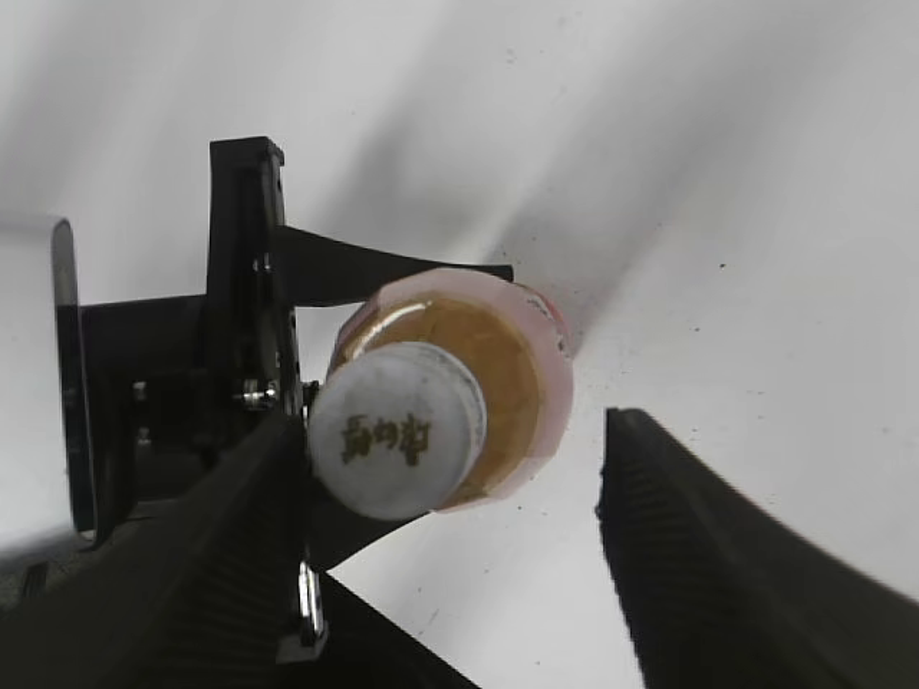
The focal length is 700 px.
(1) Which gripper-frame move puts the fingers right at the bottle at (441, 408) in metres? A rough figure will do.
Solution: left: 0.00 / up: 0.01 / forward: 0.00
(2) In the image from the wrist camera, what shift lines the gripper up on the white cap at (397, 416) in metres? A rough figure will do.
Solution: left: 0.01 / up: 0.01
